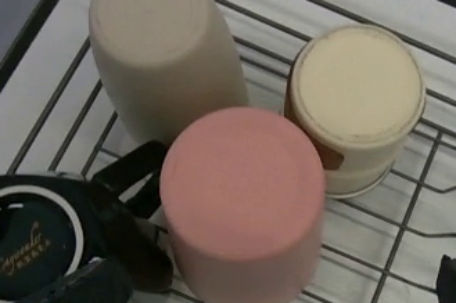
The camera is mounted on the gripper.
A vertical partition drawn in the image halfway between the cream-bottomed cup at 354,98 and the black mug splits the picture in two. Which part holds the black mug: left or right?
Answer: left
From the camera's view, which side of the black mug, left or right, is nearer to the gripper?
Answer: right
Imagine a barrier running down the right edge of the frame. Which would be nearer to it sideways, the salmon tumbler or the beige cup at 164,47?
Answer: the salmon tumbler
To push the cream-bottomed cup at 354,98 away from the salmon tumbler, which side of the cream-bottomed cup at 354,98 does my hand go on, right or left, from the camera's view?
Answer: left
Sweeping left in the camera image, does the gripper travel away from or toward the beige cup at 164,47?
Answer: toward
